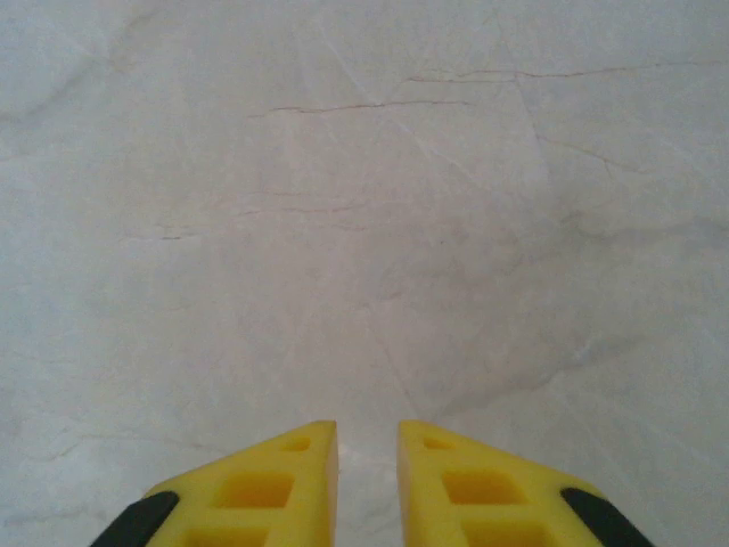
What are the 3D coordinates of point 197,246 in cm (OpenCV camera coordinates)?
(-5.9, -1.0, 16.3)

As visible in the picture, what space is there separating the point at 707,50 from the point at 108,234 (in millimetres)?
200

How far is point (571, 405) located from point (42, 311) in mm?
215

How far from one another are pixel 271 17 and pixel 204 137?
46 millimetres

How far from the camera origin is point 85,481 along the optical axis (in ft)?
0.654

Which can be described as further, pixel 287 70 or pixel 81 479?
pixel 81 479

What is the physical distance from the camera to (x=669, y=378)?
11.2 cm

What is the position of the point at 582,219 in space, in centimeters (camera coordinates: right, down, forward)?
(5.8, -1.4, 11.6)

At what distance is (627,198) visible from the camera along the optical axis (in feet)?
0.366

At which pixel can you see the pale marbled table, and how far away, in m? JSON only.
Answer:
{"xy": [365, 228], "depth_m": 0.138}

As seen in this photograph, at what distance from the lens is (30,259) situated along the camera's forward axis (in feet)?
0.652

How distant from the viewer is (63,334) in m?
0.195

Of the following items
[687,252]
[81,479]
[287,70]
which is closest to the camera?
[687,252]

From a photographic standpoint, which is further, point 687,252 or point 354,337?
point 354,337

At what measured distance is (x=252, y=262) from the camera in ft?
0.508

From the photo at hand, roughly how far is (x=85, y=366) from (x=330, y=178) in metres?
0.139

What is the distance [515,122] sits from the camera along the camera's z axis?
119 millimetres

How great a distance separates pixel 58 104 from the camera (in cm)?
18.2
